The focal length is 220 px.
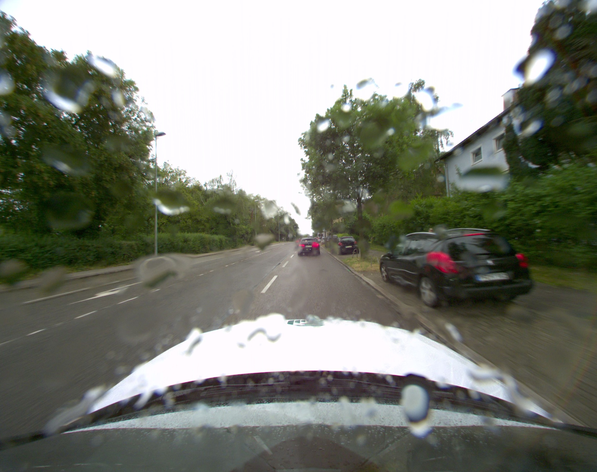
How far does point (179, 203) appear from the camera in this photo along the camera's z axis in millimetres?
48165

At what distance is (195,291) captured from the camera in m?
6.54

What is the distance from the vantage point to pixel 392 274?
6.73m

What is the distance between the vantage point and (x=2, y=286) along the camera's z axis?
9284 millimetres

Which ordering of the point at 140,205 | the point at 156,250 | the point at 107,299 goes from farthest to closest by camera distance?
the point at 156,250, the point at 140,205, the point at 107,299

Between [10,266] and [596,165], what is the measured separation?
21.5 meters

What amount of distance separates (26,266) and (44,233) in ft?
13.1

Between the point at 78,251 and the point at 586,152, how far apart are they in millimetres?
22960

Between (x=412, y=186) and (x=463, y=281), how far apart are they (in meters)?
20.3

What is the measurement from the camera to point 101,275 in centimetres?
1199

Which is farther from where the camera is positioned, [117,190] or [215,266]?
[117,190]

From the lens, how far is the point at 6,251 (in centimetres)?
1013

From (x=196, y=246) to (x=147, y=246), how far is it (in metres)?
7.03

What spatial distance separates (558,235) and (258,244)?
177 feet

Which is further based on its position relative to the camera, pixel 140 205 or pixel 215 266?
pixel 140 205

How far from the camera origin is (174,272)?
1141cm

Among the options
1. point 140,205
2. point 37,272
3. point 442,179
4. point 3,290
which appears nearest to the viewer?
point 3,290

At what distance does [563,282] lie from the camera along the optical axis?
5454mm

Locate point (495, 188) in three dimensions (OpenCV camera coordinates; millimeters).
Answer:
(7928, -1886, 9189)

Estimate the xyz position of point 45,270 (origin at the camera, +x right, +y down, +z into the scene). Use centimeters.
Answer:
(-1335, 182, 1161)

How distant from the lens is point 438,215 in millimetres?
10908

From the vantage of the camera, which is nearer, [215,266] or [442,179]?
[215,266]

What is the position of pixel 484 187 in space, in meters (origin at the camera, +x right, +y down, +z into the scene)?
(6.88, -1.76, 8.48)
